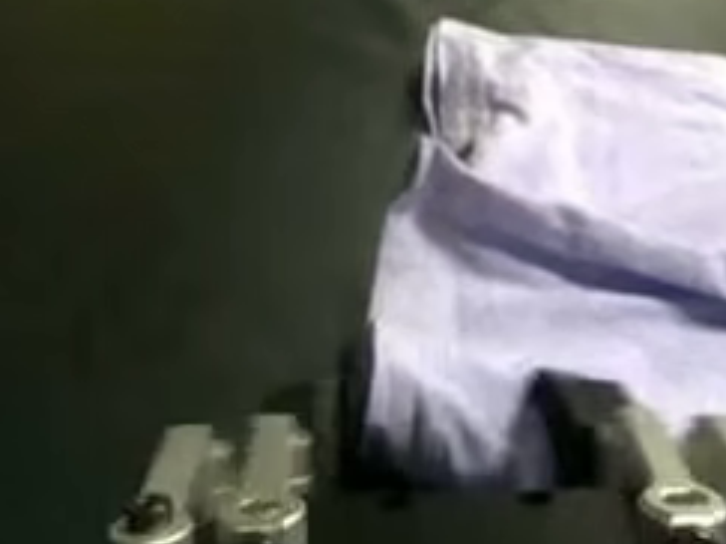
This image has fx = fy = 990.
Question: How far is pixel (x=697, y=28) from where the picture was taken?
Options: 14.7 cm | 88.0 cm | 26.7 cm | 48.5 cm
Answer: 48.5 cm

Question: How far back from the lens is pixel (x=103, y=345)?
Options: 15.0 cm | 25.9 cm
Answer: 25.9 cm

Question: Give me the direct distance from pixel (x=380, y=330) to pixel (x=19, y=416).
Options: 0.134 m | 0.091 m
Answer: 0.091 m

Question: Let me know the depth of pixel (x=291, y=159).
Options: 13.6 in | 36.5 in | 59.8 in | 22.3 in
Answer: 13.6 in

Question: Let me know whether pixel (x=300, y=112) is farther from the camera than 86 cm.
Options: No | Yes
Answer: No

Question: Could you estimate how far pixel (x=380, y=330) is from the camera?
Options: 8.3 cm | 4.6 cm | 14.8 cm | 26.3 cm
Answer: 26.3 cm

